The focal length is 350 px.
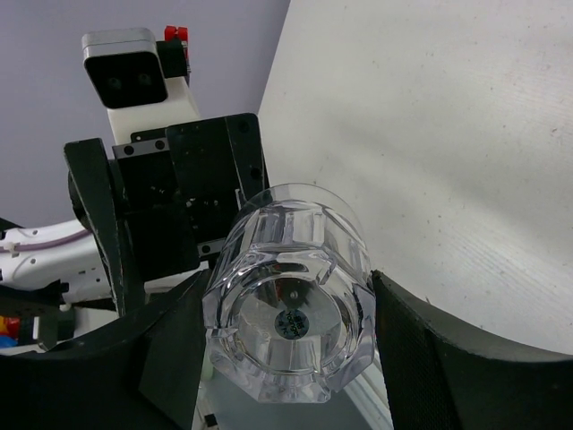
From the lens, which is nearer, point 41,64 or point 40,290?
point 40,290

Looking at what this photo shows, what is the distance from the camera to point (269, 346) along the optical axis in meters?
0.134

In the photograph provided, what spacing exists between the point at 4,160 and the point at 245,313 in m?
0.723

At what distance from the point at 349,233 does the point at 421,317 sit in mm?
64

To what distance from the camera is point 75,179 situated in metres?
0.200

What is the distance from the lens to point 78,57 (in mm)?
594

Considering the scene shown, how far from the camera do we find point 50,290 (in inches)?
16.86

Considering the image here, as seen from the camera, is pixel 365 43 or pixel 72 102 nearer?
pixel 365 43

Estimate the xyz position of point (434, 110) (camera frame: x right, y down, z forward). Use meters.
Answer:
(0.165, -0.129, 0.410)

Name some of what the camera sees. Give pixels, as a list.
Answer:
- clear glass (286, 268)

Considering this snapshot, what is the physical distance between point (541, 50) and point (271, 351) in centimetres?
36.6

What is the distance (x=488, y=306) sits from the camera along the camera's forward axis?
352 mm

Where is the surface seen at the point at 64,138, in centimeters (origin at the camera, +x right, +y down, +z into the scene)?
(-42.6, -15.3, 64.8)

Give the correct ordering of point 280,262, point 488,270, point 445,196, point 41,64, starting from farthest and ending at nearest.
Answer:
1. point 41,64
2. point 445,196
3. point 488,270
4. point 280,262

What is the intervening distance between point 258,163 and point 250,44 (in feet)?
1.958

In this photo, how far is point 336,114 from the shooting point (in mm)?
550

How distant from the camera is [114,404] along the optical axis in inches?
2.52

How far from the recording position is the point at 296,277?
0.122 meters
